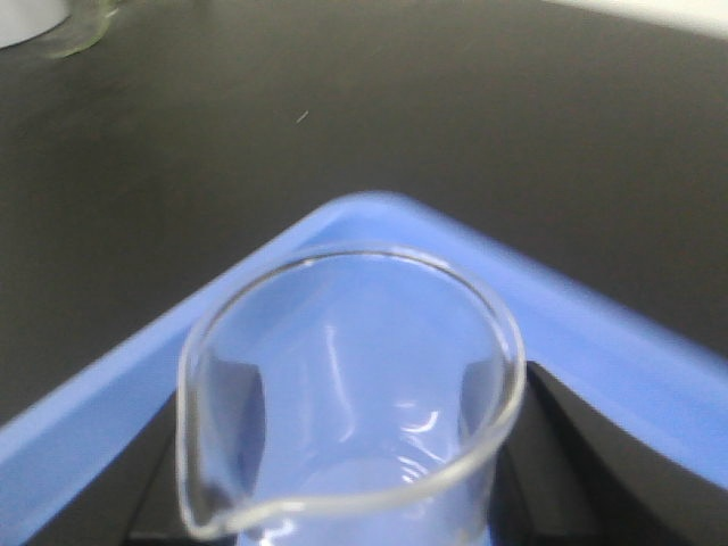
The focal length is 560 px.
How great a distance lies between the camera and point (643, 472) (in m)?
0.074

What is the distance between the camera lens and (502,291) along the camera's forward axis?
27.6 centimetres

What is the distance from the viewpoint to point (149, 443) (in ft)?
0.285

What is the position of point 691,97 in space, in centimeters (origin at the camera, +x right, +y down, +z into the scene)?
(25.4, -12.3, 44.3)

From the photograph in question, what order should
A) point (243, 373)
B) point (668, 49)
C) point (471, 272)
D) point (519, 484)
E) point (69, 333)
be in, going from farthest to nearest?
point (668, 49), point (69, 333), point (471, 272), point (243, 373), point (519, 484)

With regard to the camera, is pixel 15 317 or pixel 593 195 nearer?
pixel 15 317

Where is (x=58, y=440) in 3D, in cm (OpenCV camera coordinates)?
(-12.6, 7.7, 23.3)

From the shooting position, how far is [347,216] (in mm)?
320

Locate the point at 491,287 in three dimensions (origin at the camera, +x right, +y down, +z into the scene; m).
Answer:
(0.063, 0.017, 0.281)

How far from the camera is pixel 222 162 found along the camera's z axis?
16.83 inches

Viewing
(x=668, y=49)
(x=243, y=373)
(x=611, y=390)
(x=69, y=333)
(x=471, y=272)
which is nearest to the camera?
(x=243, y=373)

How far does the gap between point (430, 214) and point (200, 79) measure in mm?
303

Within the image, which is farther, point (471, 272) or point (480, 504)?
point (471, 272)

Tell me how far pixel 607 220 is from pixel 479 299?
0.879 feet

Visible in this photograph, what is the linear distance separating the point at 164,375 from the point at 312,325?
6.48 inches

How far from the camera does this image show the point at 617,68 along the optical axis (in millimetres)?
487

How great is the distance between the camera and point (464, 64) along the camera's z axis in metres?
0.518

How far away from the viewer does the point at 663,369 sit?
232mm

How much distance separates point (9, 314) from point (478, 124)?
0.341 m

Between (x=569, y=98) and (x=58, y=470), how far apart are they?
16.79 inches

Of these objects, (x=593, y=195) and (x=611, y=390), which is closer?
(x=611, y=390)

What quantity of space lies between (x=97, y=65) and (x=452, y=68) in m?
0.361

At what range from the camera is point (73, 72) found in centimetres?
57.3
